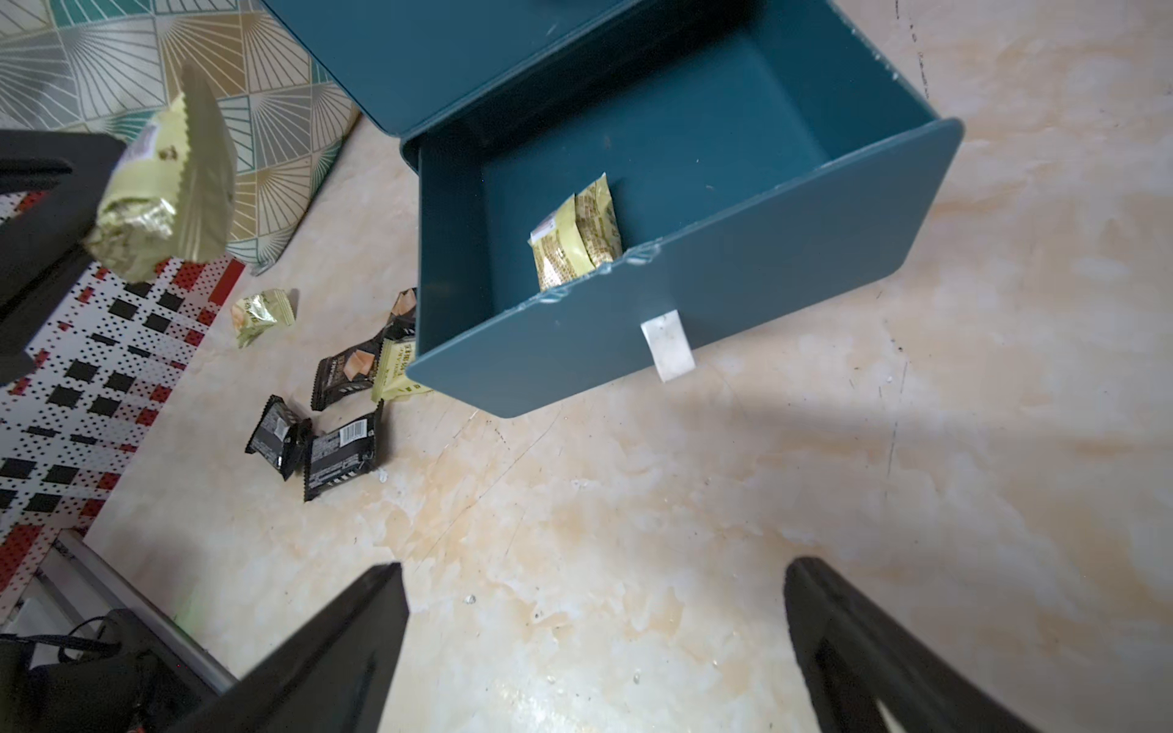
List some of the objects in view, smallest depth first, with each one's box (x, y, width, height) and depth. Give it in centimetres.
- teal storage box: [270, 0, 693, 417], 20.2 cm
- black snack packet: [304, 402, 79, 99], 33.4 cm
- black snack packet: [383, 288, 34, 53], 35.5 cm
- black snack packet: [245, 395, 67, 85], 36.4 cm
- black snack packet: [310, 329, 73, 82], 36.6 cm

